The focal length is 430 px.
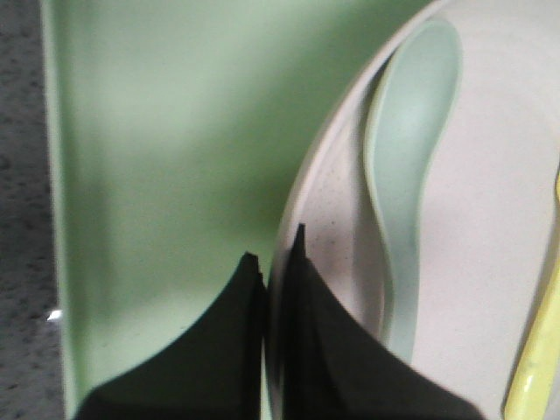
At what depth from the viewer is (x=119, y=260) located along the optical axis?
0.512 feet

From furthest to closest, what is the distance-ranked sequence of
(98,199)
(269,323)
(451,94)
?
(451,94)
(98,199)
(269,323)

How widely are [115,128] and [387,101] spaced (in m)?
0.10

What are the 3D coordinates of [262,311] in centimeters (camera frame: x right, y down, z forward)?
(-0.5, 3.2, 11.5)

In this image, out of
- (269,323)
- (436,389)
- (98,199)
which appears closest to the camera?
(436,389)

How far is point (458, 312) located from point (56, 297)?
17.4 centimetres

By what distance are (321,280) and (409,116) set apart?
0.294ft

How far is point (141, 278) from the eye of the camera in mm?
161

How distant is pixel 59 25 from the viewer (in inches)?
5.61

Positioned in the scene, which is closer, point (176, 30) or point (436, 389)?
point (436, 389)

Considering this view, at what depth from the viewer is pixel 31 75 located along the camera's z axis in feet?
0.47

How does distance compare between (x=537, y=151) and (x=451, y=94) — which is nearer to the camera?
(x=451, y=94)

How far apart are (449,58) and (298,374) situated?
0.13 meters

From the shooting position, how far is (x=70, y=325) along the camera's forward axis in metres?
0.15

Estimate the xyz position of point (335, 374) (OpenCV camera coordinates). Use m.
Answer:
(0.008, 0.029, 0.067)

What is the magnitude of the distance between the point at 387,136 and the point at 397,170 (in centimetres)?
1.7

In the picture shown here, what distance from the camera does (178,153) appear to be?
6.48 inches

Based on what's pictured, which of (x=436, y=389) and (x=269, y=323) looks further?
(x=269, y=323)

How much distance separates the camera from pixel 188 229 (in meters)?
0.17

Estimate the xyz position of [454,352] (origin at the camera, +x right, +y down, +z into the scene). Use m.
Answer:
(0.084, 0.079, 0.210)

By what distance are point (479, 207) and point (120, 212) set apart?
0.519 ft

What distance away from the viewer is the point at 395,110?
161 millimetres

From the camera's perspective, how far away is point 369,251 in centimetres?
17.6
